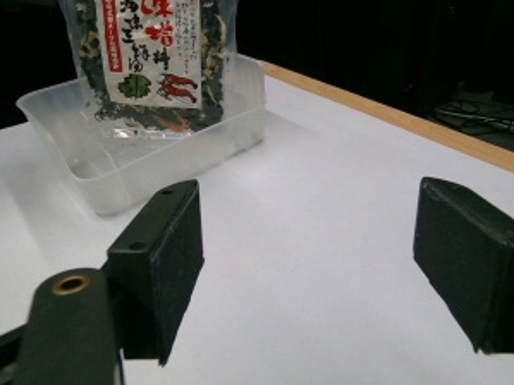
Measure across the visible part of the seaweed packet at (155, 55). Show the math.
Actual span ≈ 15.4 cm
Opposite edges: (74, 55), (232, 55)
Span in pixels = 232 - 74 = 158 px
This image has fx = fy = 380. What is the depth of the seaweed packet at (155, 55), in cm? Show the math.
Distance = focal length * actual span / span in pixels = 380 * 15.4 / 158 = 37.0 cm
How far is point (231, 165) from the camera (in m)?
0.42
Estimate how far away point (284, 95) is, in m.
0.57
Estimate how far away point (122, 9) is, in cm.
34.2
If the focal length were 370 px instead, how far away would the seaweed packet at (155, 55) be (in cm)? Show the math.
Distance = focal length * actual span / span in pixels = 370 * 15.4 / 158 = 36.1 cm
